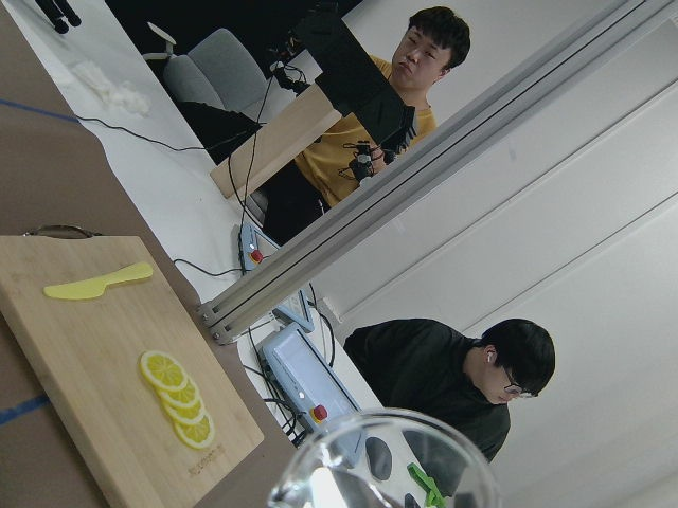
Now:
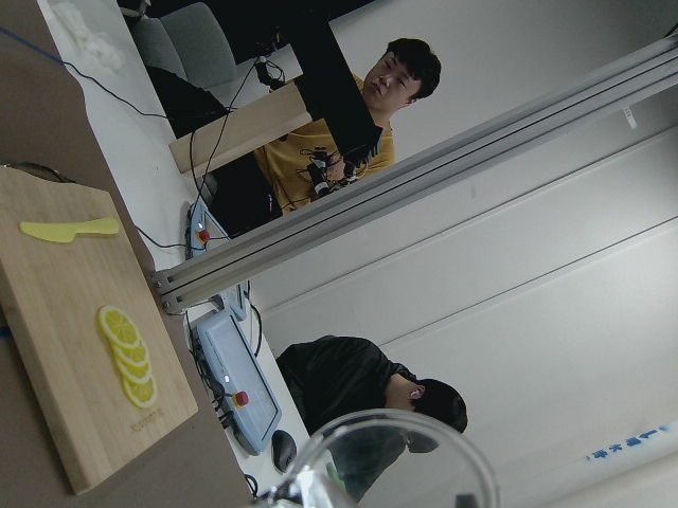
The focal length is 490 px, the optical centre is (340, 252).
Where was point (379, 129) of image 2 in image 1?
[412, 109]
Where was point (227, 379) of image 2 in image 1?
[301, 395]
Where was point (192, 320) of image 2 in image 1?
[257, 342]
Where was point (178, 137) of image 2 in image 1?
[217, 163]
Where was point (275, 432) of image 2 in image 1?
[368, 440]
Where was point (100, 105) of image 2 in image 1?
[131, 152]
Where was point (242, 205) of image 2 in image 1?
[294, 217]
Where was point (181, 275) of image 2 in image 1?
[226, 303]
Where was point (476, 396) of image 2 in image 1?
[581, 364]
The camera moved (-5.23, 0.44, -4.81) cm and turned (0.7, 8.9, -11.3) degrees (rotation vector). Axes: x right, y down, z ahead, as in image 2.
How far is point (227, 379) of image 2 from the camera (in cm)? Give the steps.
Same point in image 1: (301, 395)
Lens distortion: small
Without the rotation = (301, 395) rotated by (-0.7, -8.9, 11.3) degrees = (194, 387)
Shift in x = 194 - 227 = -33 px
Pixels from centre = 194 - 340 = -146 px
Depth = (focal length · move right - pixels from centre · move ahead) / shift = (490 · (-5.23) - (-146) · (-4.81)) / (-33) = (-2562.7 - 702.26) / (-33) = -3264.96 / (-33) = 98.9 cm
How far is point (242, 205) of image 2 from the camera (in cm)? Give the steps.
Same point in image 1: (294, 217)
Lens distortion: small
Without the rotation = (294, 217) rotated by (-0.7, -8.9, 11.3) degrees = (223, 206)
Shift in x = 223 - 242 = -19 px
Pixels from centre = 223 - 340 = -117 px
Depth = (focal length · move right - pixels from centre · move ahead) / shift = (490 · (-5.23) - (-117) · (-4.81)) / (-19) = (-2562.7 - 562.77) / (-19) = -3125.47 / (-19) = 164.5 cm
